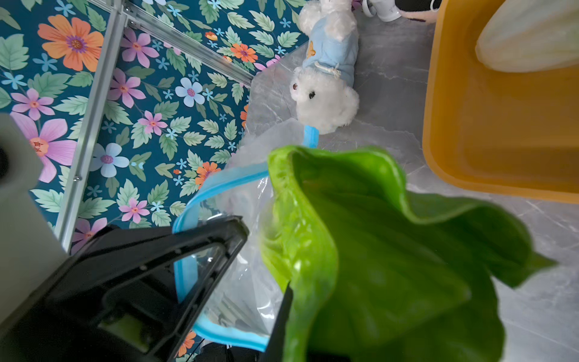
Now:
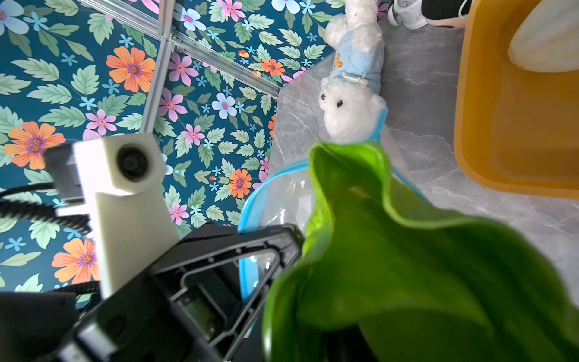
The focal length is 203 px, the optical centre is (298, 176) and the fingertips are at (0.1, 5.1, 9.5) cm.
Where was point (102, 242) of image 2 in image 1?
out of view
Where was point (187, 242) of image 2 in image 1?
[98, 255]
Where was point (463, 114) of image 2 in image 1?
[431, 110]
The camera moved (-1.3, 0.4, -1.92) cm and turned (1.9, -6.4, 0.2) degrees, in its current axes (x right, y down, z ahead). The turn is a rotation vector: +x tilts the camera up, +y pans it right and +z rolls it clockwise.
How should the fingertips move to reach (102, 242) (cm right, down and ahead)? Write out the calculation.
In image 1: out of view, so can't triangulate
Estimated depth: about 10.4 cm
Right of the camera: about -10.2 cm
Down from the camera: about 3.2 cm
Offset = (right, down, depth) - fingertips = (-10.2, 3.2, 10.4) - (0.1, 5.1, 9.5) = (-10.3, -1.9, 0.9) cm
Between the fingers? no
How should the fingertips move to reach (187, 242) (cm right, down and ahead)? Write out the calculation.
In image 1: (98, 255)
Lens distortion: small
Corrected for the turn = (98, 255) rotated by (-1.9, 6.4, -0.2) degrees = (137, 256)
Parallax in x = 137 - 187 = -50 px
Pixels from centre = 137 - 298 = -161 px
Depth = (focal length * move right - pixels from centre * move ahead) / parallax = (203 * (-1.3) - (-161) * (-1.92)) / (-50) = (-263.9 - 309.12) / (-50) = -573.02 / (-50) = 11.5 cm
Right of the camera: about -6.4 cm
Down from the camera: about 3.5 cm
Offset = (right, down, depth) - fingertips = (-6.4, 3.5, 11.5) - (0.1, 5.1, 9.5) = (-6.5, -1.6, 2.0) cm
Between the fingers? no
